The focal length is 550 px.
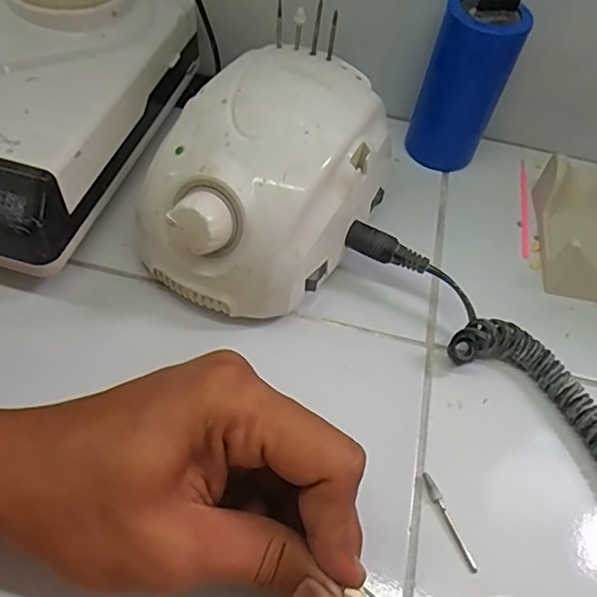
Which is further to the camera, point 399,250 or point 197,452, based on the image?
point 399,250

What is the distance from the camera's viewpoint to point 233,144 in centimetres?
26.6

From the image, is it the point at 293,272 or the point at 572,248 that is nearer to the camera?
the point at 293,272

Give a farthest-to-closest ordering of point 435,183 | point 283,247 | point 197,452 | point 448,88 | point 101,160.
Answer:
1. point 435,183
2. point 448,88
3. point 101,160
4. point 283,247
5. point 197,452

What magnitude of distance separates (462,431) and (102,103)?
246mm

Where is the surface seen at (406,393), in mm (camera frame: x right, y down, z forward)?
(55, 49, 283)

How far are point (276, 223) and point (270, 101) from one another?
6.5 centimetres

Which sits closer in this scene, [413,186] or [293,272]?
[293,272]

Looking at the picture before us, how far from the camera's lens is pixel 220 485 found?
195 millimetres

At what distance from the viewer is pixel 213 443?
0.18m

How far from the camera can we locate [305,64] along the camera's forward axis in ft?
0.98

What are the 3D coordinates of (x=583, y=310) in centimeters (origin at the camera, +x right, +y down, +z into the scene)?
(16.7, 0.7, 32.5)

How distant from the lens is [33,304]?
291mm

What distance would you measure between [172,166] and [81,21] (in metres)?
0.11

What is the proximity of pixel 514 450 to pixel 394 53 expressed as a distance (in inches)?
13.47

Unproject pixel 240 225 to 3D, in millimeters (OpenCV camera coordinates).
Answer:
(-27, -34, 262)

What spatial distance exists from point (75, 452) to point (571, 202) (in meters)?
0.32

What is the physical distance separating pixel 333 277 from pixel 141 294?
0.11 metres

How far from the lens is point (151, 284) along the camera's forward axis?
1.017 ft

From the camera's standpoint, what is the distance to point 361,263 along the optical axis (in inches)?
12.77

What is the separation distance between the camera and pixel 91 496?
0.568 ft

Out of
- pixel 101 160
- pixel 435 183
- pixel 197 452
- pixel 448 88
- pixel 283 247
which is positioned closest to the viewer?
pixel 197 452

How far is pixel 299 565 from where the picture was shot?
0.20m
